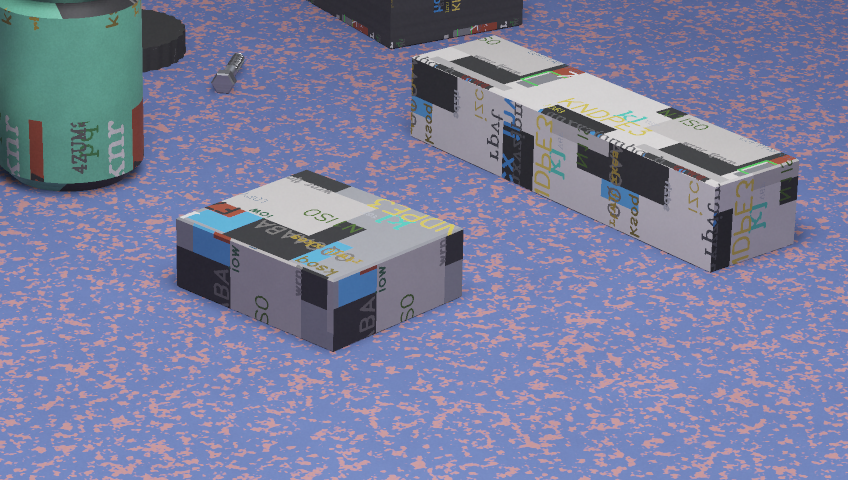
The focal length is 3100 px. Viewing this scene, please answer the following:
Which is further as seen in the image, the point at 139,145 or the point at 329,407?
the point at 139,145

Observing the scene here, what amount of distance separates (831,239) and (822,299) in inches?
2.34

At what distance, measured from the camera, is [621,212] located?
123.0 cm

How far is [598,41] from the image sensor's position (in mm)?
1443

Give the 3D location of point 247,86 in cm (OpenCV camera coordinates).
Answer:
(-7.8, -6.8, 137.9)

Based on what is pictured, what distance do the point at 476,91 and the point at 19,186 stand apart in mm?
192

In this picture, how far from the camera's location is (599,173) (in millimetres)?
1234

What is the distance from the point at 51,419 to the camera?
107.2 centimetres

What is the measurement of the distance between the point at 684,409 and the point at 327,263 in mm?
142

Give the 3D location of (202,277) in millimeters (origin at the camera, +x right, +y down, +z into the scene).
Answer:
(-83, 14, 1164)

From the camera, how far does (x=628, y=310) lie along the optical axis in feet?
3.822

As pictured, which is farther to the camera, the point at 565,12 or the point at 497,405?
the point at 565,12

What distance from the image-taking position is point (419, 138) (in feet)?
4.332

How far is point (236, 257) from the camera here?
1.147 m

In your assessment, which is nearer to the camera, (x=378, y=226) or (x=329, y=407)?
(x=329, y=407)

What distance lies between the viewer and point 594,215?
4.078 feet

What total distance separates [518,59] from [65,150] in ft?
0.650

